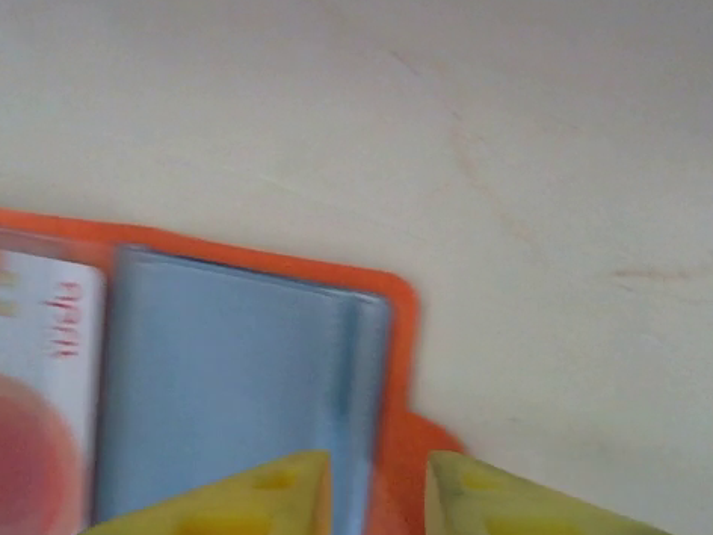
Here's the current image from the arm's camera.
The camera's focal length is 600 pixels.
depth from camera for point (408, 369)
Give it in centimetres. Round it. 13
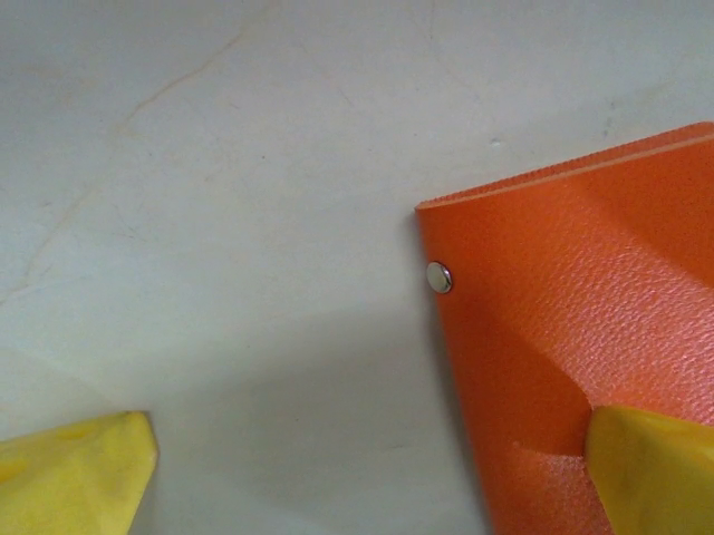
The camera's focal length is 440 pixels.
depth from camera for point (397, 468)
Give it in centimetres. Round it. 10
